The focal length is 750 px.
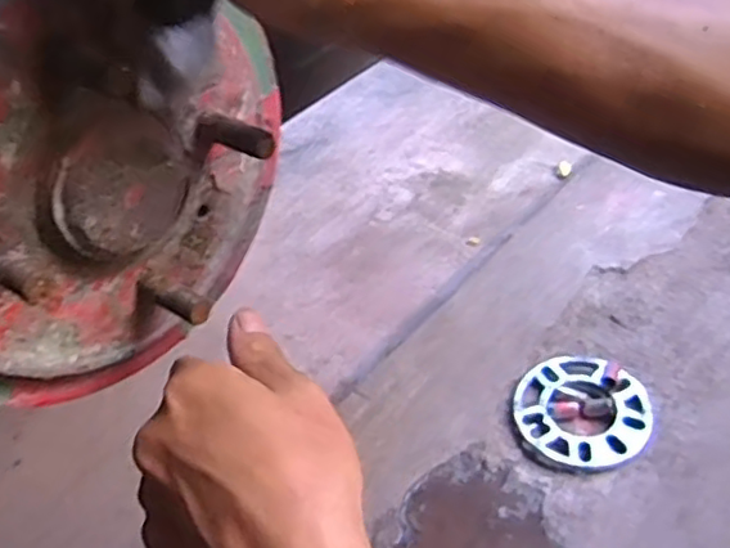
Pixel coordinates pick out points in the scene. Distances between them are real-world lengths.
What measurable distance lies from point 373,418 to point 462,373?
13.0 cm

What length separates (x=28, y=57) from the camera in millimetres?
245

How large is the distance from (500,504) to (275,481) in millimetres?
628

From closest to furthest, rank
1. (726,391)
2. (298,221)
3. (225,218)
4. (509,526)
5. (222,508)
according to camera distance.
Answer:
1. (222,508)
2. (225,218)
3. (509,526)
4. (726,391)
5. (298,221)

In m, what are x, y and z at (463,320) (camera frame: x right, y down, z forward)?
(0.133, 0.063, 1.012)

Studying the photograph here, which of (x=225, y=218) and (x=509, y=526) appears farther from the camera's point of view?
(x=509, y=526)

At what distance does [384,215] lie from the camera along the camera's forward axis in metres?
1.325

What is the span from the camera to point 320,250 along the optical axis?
1292mm

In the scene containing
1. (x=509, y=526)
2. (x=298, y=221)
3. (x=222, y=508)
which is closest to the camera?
(x=222, y=508)

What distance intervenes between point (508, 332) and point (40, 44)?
31.86 inches

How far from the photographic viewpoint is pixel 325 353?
109.8 cm

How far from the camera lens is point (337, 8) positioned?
0.750 feet

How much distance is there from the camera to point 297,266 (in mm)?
1265

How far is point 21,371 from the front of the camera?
0.285 m

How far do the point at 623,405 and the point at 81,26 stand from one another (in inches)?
30.12

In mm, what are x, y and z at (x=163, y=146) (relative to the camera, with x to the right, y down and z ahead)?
(-74, -47, 280)

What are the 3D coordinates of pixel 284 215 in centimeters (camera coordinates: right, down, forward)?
(-14.6, -10.7, 137.8)

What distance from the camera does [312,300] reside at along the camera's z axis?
1.188 m

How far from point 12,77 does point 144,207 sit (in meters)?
0.062

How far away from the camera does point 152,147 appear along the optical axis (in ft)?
0.905

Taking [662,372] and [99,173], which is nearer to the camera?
[99,173]

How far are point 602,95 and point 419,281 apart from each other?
0.950 meters

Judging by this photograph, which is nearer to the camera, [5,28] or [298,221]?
[5,28]
